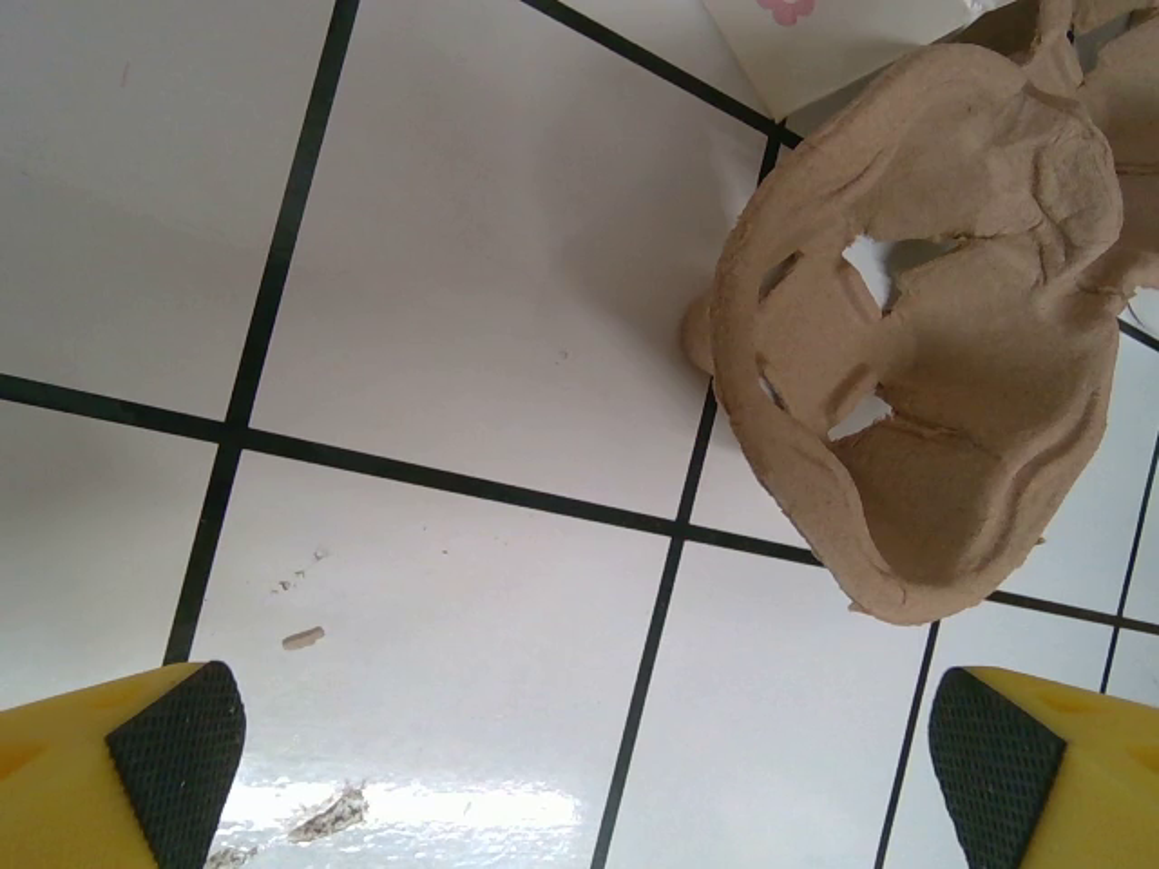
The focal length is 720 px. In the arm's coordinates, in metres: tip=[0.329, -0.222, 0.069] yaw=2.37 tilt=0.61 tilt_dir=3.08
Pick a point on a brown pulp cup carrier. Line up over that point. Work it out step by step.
Brown pulp cup carrier: at (987, 357)
Where the gripper would land: (446, 584)
Gap right in the image ≈ 0.136 m
Gap up in the image ≈ 0.048 m
Image right, in the arm's axes = (cos(yaw), sin(yaw)) = (cos(2.37), sin(2.37)) = (-0.717, 0.697)
Image up, in the arm's axes = (-sin(yaw), cos(yaw)) = (-0.697, -0.717)
Move = gap right * image right + gap up * image up = 0.136 * (-0.717, 0.697) + 0.048 * (-0.697, -0.717) = (-0.131, 0.060) m
Goal = tip + move = (0.329, -0.222) + (-0.131, 0.060) = (0.198, -0.162) m
Distance to move = sqrt((-0.131)^2 + 0.060^2) = 0.144 m
Lined up to begin with (within 0.02 m)? 0.144 >= 0.02, so no
